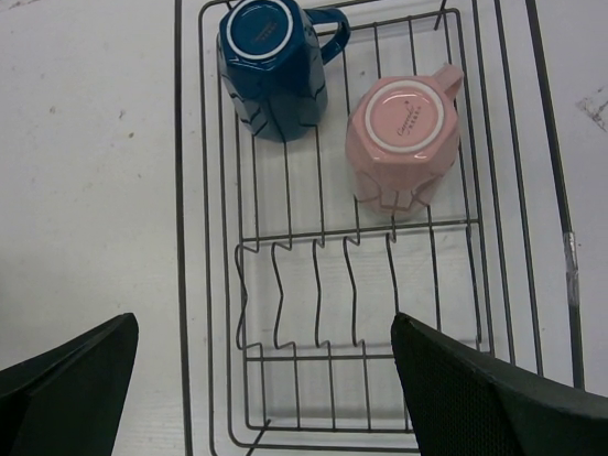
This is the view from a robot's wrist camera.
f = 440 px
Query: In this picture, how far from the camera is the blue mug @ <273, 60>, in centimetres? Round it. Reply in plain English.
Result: The z-distance from the camera to the blue mug @ <273, 60> is 29 centimetres.
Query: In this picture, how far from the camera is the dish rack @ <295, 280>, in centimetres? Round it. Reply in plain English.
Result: The z-distance from the camera to the dish rack @ <295, 280> is 41 centimetres.
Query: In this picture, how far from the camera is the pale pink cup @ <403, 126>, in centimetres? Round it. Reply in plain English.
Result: The z-distance from the camera to the pale pink cup @ <403, 126> is 27 centimetres.
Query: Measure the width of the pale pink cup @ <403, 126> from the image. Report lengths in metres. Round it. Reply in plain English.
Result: The breadth of the pale pink cup @ <403, 126> is about 0.07 metres.
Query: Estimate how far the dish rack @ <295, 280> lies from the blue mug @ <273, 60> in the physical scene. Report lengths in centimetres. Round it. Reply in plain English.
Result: Straight-line distance, the blue mug @ <273, 60> to the dish rack @ <295, 280>: 19 centimetres.
